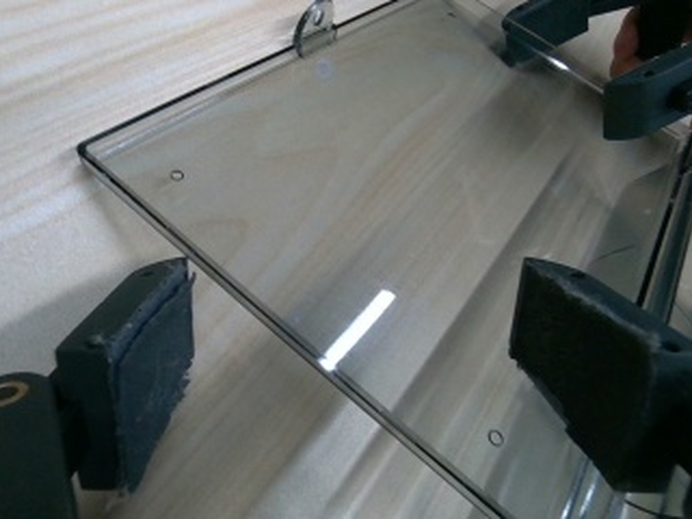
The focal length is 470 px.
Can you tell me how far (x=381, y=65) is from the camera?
17.3cm

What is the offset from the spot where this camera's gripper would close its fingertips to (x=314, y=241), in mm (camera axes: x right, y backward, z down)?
(-10, -16, -13)

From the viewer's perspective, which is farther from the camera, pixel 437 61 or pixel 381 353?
pixel 437 61

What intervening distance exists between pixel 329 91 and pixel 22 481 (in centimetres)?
13.7

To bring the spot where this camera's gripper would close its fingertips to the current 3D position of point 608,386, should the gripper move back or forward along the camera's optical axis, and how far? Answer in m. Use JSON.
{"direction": "back", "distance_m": 0.044}

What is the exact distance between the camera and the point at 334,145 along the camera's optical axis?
14.7 cm

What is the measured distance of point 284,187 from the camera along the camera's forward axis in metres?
0.131

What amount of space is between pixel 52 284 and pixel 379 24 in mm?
150

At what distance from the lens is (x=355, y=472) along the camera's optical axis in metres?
0.113

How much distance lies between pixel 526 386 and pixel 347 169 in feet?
0.295

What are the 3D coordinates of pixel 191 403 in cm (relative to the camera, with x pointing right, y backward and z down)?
(-3.3, -9.8, 3.1)

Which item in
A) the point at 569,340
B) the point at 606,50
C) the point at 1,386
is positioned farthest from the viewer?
the point at 606,50

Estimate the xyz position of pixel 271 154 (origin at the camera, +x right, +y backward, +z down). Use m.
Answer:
(-0.021, -0.133, -0.030)

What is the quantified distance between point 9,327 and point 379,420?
0.284 feet

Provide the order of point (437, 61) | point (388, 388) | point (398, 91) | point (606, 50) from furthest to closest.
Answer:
point (606, 50)
point (437, 61)
point (398, 91)
point (388, 388)

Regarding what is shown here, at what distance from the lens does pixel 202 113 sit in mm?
125

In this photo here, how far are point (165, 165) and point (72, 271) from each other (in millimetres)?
35

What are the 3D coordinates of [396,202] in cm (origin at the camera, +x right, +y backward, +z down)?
(1.6, -15.3, -1.8)

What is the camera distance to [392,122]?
0.543ft

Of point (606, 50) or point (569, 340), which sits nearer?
point (569, 340)

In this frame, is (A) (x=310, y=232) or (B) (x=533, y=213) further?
(B) (x=533, y=213)

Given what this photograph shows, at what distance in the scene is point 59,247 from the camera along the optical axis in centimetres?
9.5

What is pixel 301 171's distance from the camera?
13.6cm

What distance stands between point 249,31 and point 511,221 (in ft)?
0.376

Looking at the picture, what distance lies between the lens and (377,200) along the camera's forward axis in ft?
0.487

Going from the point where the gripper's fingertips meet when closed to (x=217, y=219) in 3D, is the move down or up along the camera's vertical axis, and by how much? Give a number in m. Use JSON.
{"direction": "up", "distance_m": 0.018}

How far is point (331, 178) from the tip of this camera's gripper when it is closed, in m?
0.043
